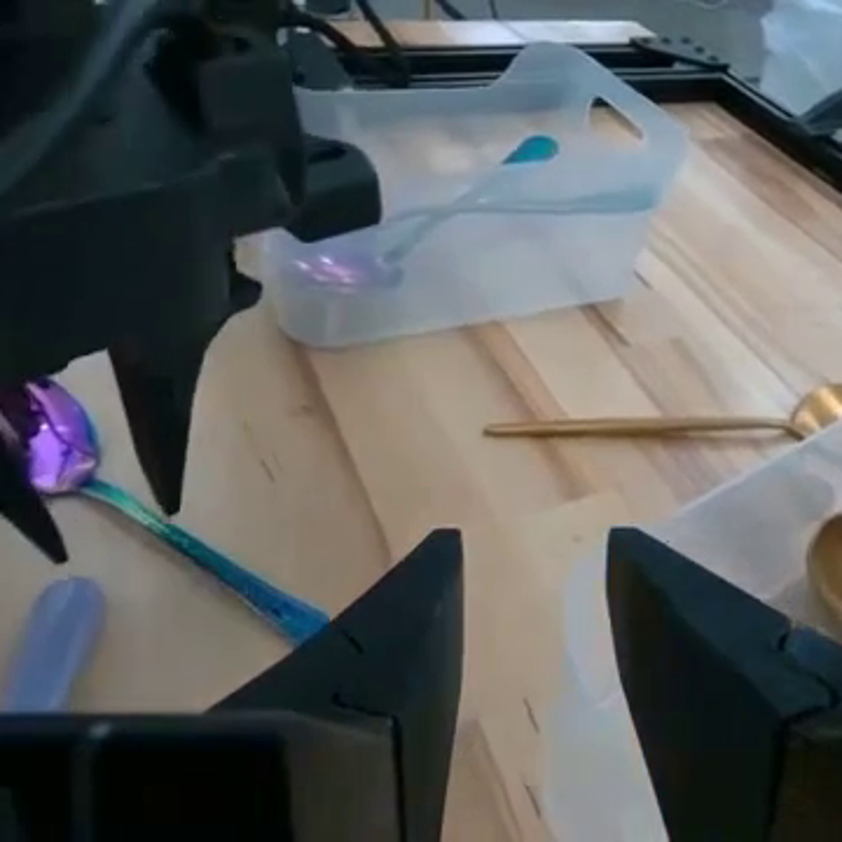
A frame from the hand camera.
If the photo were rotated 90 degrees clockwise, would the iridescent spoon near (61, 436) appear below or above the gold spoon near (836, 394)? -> Above
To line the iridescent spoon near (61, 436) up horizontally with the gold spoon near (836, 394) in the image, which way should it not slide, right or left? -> Left
